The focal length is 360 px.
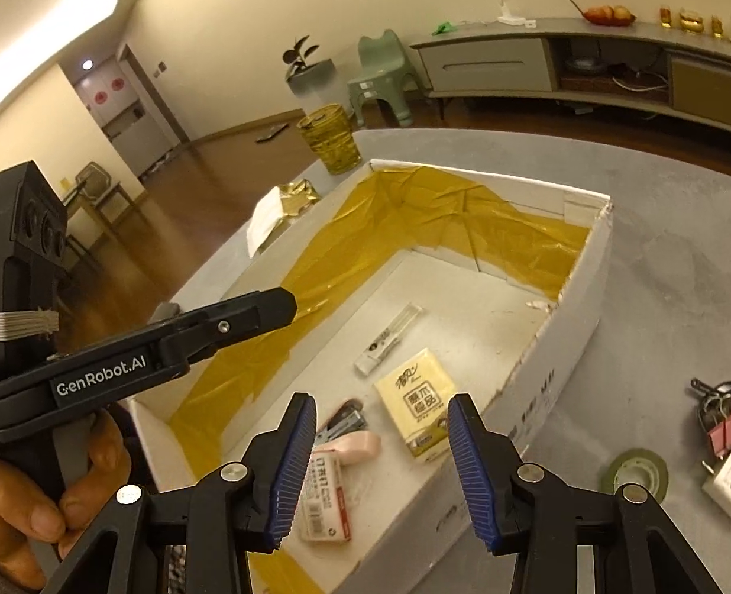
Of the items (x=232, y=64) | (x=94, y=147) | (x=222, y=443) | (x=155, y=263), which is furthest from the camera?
(x=94, y=147)

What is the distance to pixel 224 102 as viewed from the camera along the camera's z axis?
3.37 m

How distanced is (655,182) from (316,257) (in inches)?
16.02

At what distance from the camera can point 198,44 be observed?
2.75m

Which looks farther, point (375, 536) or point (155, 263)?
point (155, 263)

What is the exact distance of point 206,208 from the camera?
2.37 metres

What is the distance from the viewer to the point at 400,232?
382 mm

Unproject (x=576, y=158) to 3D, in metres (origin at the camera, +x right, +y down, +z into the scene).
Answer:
(0.280, -0.187, 0.404)

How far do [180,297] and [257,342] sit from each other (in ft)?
1.16

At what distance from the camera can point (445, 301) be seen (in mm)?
339

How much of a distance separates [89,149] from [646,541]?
4.75 m

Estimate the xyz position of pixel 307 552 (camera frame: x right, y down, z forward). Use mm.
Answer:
(-47, 195, 228)

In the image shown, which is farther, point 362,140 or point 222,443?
point 362,140

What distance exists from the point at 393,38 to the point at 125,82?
201.14 inches

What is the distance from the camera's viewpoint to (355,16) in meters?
1.73

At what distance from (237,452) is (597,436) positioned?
313 mm

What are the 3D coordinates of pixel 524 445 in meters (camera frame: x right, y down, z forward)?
(0.104, 0.097, 0.210)

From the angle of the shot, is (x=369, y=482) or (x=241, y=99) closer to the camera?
(x=369, y=482)

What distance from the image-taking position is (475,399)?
0.26 meters

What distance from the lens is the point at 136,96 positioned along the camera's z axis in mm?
4316

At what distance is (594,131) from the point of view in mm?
1175

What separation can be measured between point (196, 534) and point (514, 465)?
75mm

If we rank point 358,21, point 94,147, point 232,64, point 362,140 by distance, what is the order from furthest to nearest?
1. point 94,147
2. point 232,64
3. point 358,21
4. point 362,140
